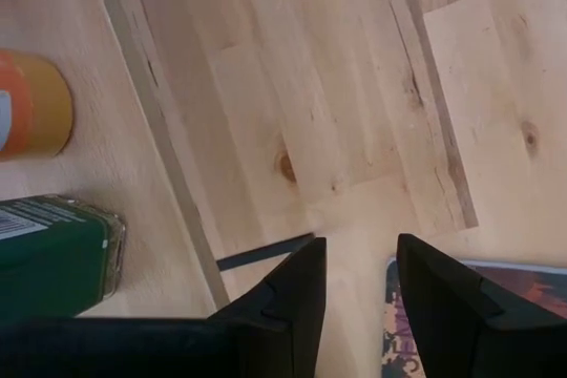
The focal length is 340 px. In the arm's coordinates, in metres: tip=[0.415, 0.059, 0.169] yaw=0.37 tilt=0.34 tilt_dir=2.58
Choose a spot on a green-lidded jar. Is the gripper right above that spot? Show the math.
Green-lidded jar: at (61, 236)
Spot straight below the gripper: (392, 199)
Error right in the picture ≈ -0.115 m
Error up in the picture ≈ 0.002 m
Picture right, in the arm's axes = (cos(yaw), sin(yaw)) = (cos(0.37), sin(0.37)) = (0.932, 0.362)
Picture up, in the arm's axes = (-sin(yaw), cos(yaw)) = (-0.362, 0.932)
Move = error right · picture right + error up · picture up = -0.115 · (0.932, 0.362) + 0.002 · (-0.362, 0.932) = (-0.108, -0.040) m
Target = tip + move = (0.415, 0.059) + (-0.108, -0.040) = (0.307, 0.019) m
Distance to move = √((-0.108)² + (-0.040)²) = 0.115 m
Lined up (within 0.02 m)? 0.115 ≥ 0.02, so no
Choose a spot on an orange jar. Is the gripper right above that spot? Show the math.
Orange jar: at (35, 116)
Spot straight below the gripper: (392, 199)
Error right in the picture ≈ -0.134 m
Error up in the picture ≈ 0.049 m
Picture right, in the arm's axes = (cos(yaw), sin(yaw)) = (cos(0.37), sin(0.37)) = (0.932, 0.362)
Picture up, in the arm's axes = (-sin(yaw), cos(yaw)) = (-0.362, 0.932)
Move = error right · picture right + error up · picture up = -0.134 · (0.932, 0.362) + 0.049 · (-0.362, 0.932) = (-0.143, -0.003) m
Target = tip + move = (0.415, 0.059) + (-0.143, -0.003) = (0.272, 0.056) m
Distance to move = √((-0.143)² + (-0.003)²) = 0.143 m
Lined up (within 0.02 m)? 0.143 ≥ 0.02, so no
